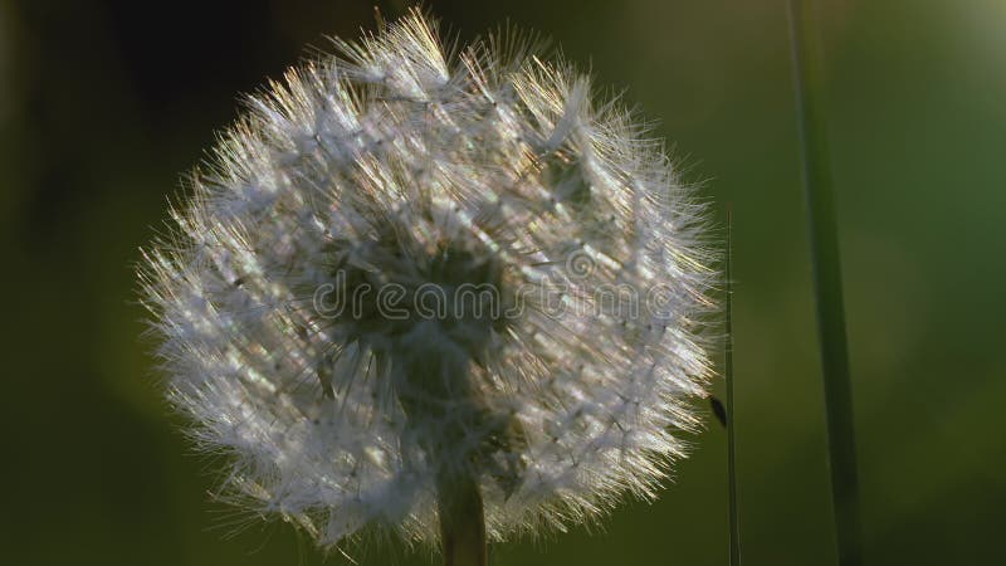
1. How far off is the spot at pixel (403, 385) from the fluffy white sphere at pixel (433, 291)?
0.8cm
2. How far off is the spot at pixel (268, 184) from the spot at pixel (508, 214)?
2.1cm
3. Could you estimate how far the fluffy white sphere is from the camera?
11.0cm
4. Let me know the depth of the spot at pixel (268, 184).
11.8cm
